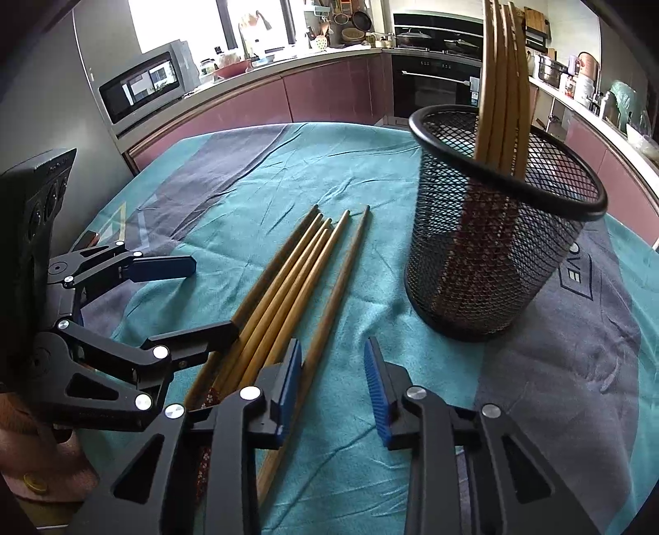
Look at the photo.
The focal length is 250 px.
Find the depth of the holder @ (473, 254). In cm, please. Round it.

8 cm

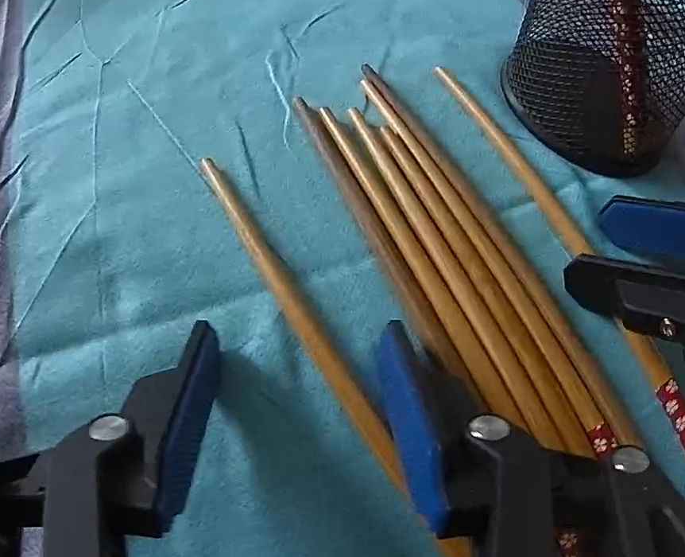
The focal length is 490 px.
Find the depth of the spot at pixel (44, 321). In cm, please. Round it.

12 cm

